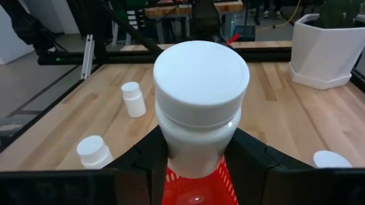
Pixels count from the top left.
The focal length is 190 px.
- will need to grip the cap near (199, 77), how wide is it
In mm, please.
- 31 mm
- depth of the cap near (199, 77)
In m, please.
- 0.064 m
